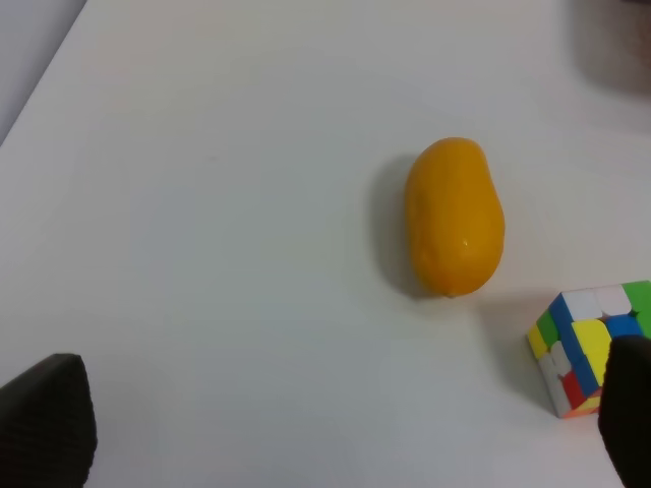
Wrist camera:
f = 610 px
<question>Left/right offset of the mango seen at <454, 216> with respect to the end effector? In cm, please. Use a full sentence.</question>
<answer>The lateral move that lines the hand up with the mango seen at <454, 216> is 5.5 cm to the right.</answer>
<question>Report the depth value at the mango seen at <454, 216>. In cm, please. Use a full sentence.</question>
<answer>From the lens, the mango seen at <454, 216> is about 27.8 cm away.</answer>
